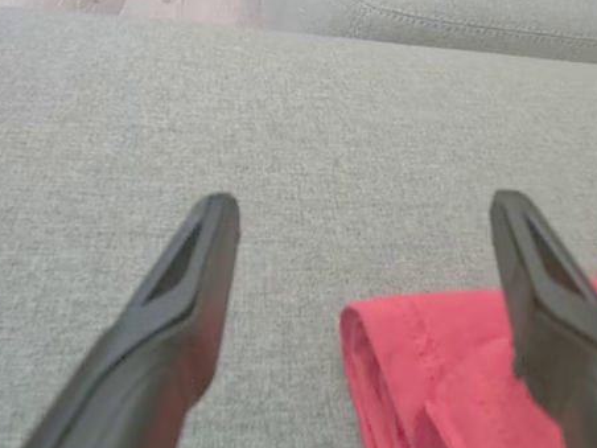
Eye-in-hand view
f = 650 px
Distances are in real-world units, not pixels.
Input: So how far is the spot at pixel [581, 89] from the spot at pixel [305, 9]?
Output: about 35.1 cm
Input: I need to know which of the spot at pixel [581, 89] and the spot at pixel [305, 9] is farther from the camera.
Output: the spot at pixel [305, 9]
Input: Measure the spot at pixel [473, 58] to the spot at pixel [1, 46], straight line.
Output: about 26.0 cm
